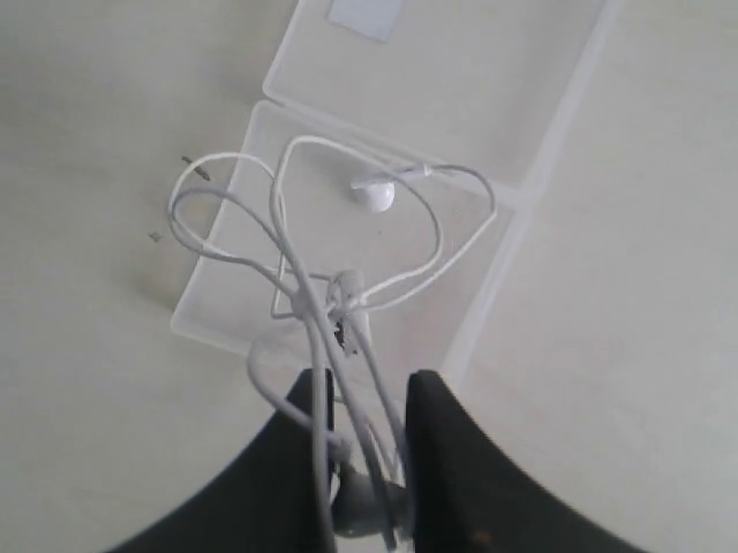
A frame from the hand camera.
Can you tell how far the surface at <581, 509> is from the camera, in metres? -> approximately 0.24 m
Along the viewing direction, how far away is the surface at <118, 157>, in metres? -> approximately 0.23 m
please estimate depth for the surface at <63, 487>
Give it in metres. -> approximately 0.24 m
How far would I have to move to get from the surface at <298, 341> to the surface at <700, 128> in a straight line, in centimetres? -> approximately 18 cm
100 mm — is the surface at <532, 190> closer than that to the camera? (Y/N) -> N
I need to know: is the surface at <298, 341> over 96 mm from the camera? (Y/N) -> Y
